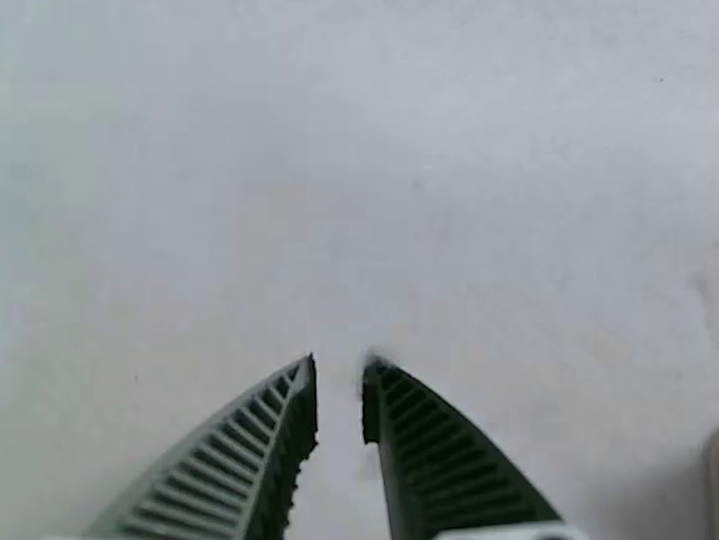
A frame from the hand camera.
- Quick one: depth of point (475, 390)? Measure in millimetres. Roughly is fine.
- Point (475, 390) sits 167 millimeters from the camera.
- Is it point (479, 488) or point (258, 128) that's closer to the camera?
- Comparing how far point (479, 488) and point (258, 128) are from the camera, the nearer is point (479, 488).
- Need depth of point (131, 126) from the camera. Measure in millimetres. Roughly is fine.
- Point (131, 126) has a depth from the camera of 180 millimeters.
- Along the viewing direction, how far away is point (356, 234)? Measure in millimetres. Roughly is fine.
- The depth of point (356, 234) is 176 millimeters.
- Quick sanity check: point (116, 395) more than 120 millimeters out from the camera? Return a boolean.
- True
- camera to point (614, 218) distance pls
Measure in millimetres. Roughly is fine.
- Looking through the camera, point (614, 218) is about 186 millimeters away.
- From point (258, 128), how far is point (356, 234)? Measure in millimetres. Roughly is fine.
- Measured in 3D, the distance from point (258, 128) to point (356, 234) is 48 millimeters.
